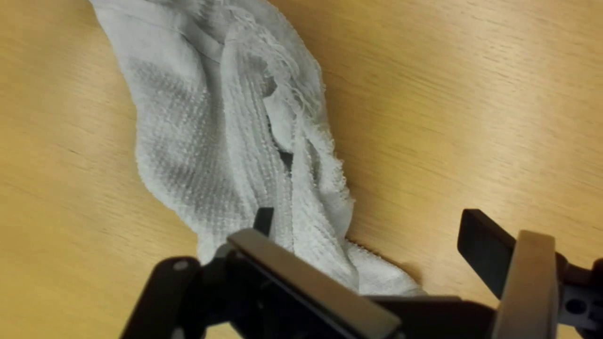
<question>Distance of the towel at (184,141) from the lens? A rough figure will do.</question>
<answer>9 in</answer>
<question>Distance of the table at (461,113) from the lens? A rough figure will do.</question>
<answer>10 in</answer>
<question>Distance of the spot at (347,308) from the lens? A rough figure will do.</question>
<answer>3 in</answer>
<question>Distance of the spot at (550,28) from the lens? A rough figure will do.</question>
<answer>9 in</answer>
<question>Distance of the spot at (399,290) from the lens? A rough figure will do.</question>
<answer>11 in</answer>
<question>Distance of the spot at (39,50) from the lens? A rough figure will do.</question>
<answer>11 in</answer>
